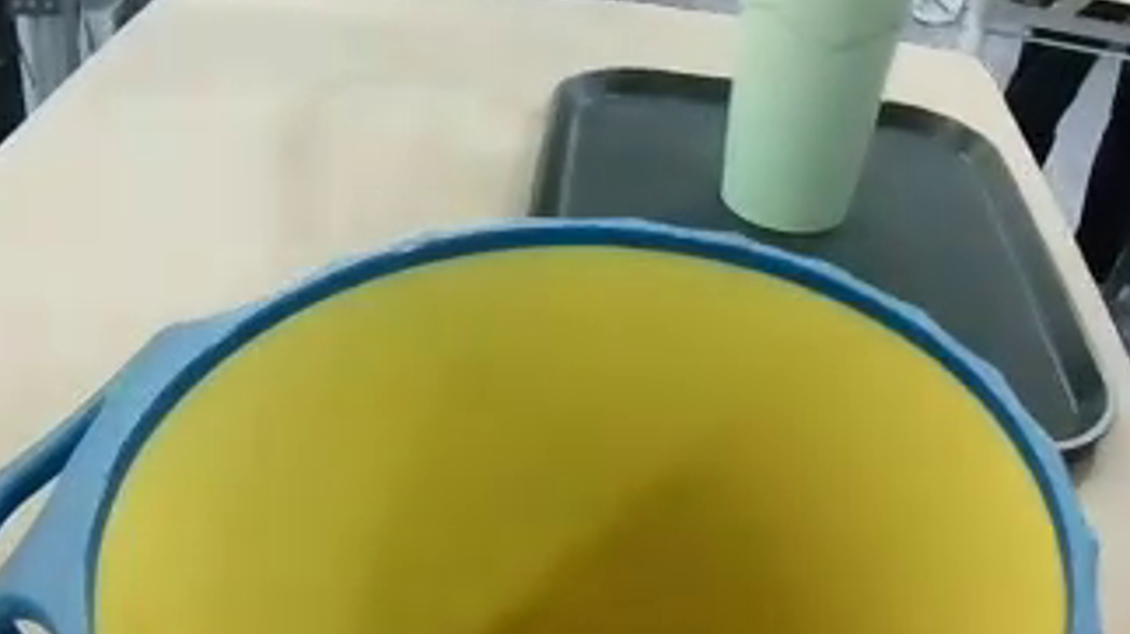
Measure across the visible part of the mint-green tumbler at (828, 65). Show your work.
Physical size ≈ 7.0 cm
Edges: (741, 39), (881, 82)
Apparent size = √((881 - 741)² + (82 - 39)²) = 146 px
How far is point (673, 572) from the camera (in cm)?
14.7
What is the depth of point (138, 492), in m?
0.103
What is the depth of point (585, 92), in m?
0.725
